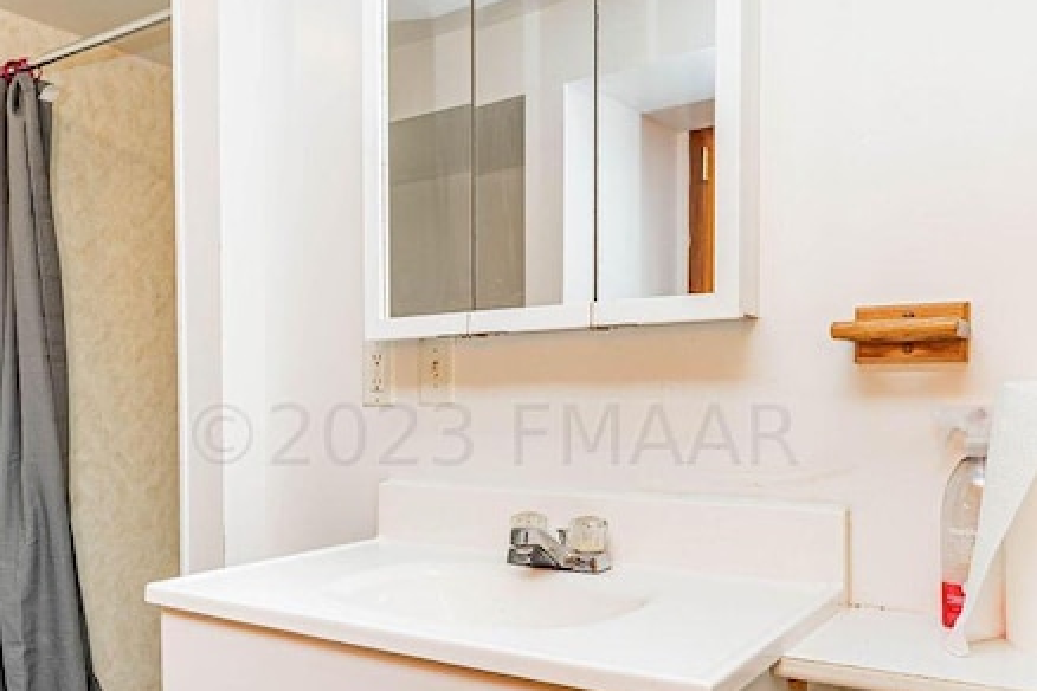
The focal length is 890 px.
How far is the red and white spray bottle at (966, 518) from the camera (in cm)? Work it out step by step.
Endpoints: (972, 409), (948, 630)
Real span ≈ 26.1 cm
Apparent span = √((972 − 948)² + (630 − 409)²) = 222 px
Depth = focal length × real span ÷ apparent span = 890 × 26.1 ÷ 222 = 104.6 cm
